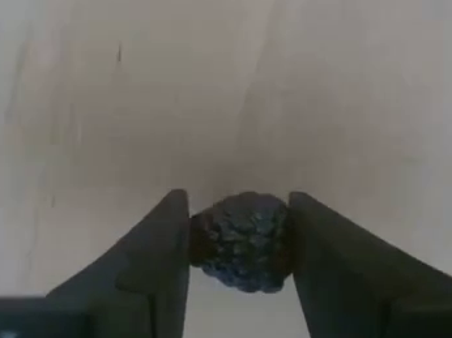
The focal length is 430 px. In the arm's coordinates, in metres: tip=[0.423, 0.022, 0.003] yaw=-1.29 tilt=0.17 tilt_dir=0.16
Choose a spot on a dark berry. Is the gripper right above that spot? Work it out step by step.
Dark berry: pixel (241, 243)
Going straight down, the gripper lands at: (232, 220)
Error right in the image ≈ 0.001 m
Error up in the image ≈ -0.001 m
Image right, in the arm's axes = (cos(yaw), sin(yaw)) = (cos(-1.29), sin(-1.29)) = (0.277, -0.961)
Image up, in the arm's axes = (-sin(yaw), cos(yaw)) = (0.961, 0.277)
Move = error right × image right + error up × image up = 0.001 × (0.277, -0.961) + (-0.001) × (0.961, 0.277) = (-0.001, -0.001) m
Goal = tip + move = (0.423, 0.022) + (-0.001, -0.001) = (0.422, 0.021) m
Length of the move = √((-0.001)² + (-0.001)²) = 0.001 m
Lined up (within 0.02 m)? 0.001 < 0.02, so yes
